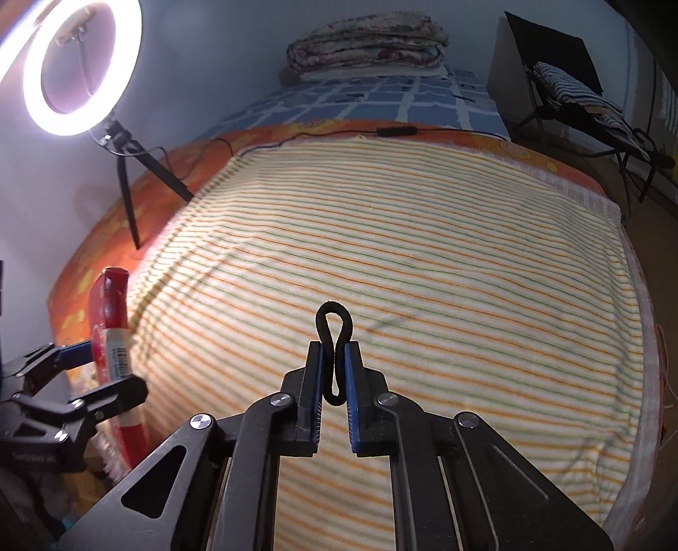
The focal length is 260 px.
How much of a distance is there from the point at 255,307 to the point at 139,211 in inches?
17.67

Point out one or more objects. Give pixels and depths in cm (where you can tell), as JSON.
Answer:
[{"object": "ring light", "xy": [80, 63]}, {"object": "folded quilt", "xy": [368, 43]}, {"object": "blanket", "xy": [423, 254], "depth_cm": 20.8}]

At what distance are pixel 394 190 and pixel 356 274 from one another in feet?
0.374

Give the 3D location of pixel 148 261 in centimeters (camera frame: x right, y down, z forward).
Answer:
(-23.9, -2.6, 27.7)

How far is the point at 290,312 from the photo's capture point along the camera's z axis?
0.198 metres

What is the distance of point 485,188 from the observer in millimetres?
243

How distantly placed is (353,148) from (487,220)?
0.198 meters

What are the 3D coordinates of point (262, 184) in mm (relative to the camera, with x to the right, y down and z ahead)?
(-91, -126, 314)

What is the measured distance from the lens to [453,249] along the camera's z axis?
8.09 inches

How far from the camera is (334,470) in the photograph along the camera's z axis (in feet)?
0.417

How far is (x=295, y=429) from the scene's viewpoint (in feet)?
0.214

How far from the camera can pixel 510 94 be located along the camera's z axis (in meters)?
0.962

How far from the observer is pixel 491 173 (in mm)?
256

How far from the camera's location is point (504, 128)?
0.409 m

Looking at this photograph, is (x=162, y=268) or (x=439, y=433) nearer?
(x=439, y=433)

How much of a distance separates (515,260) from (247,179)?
33.9 centimetres

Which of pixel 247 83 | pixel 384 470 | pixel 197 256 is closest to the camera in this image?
pixel 384 470

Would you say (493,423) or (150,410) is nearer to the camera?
(493,423)
